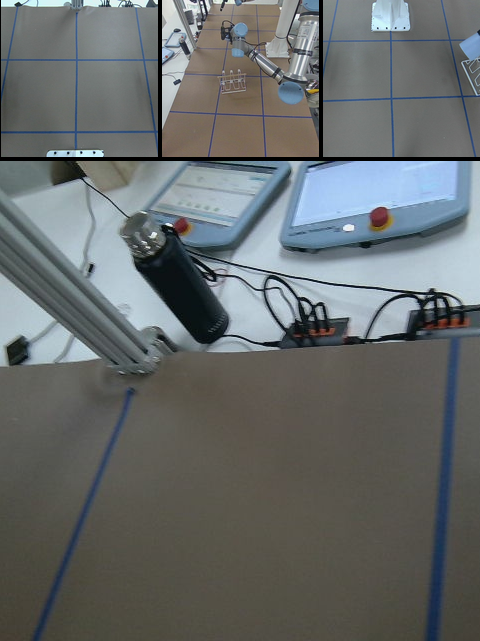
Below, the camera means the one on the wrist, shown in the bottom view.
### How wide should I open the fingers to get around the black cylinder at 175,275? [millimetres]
63 millimeters

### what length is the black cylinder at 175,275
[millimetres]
190 millimeters

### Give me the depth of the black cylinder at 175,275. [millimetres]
572 millimeters

